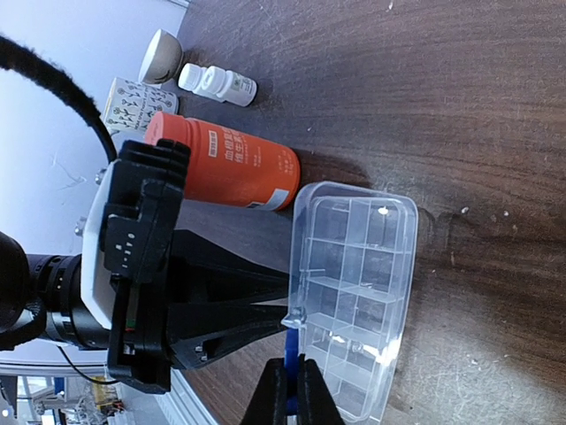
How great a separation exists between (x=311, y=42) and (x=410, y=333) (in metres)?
0.234

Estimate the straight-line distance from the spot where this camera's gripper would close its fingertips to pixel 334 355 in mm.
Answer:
84

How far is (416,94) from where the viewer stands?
15.6 cm

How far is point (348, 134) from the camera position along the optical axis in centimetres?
19.2

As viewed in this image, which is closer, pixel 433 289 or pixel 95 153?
pixel 433 289

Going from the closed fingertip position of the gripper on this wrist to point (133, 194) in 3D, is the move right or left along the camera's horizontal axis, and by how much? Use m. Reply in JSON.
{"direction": "left", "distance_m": 0.047}

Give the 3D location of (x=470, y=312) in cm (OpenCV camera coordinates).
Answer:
(8.8, 4.9, 12.0)

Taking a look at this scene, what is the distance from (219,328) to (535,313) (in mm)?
149

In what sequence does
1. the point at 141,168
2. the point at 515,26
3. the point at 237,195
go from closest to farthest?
1. the point at 141,168
2. the point at 515,26
3. the point at 237,195

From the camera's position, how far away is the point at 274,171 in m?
0.204

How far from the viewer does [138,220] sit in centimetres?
8.0

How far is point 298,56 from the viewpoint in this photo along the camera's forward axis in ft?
0.797

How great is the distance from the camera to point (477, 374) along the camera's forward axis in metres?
0.110

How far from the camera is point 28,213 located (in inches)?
20.19

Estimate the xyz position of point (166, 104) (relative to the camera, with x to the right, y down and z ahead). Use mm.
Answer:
(-199, -174, 449)

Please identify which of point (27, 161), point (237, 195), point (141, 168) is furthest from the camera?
point (27, 161)

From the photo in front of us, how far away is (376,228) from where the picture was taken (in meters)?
0.159

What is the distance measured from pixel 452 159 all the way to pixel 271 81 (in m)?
0.191

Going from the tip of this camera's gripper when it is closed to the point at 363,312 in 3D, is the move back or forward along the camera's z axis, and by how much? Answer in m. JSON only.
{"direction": "forward", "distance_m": 0.065}

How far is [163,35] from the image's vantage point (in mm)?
459

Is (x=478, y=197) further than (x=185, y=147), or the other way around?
(x=478, y=197)

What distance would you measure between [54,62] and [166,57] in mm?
320

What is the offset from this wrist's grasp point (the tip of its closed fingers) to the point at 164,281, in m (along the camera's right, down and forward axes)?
(-0.064, -0.019, 0.049)

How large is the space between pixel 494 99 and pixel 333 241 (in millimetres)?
120

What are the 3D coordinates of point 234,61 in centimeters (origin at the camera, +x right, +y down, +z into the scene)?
(-6.5, -18.3, 33.7)

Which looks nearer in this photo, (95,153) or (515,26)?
(515,26)
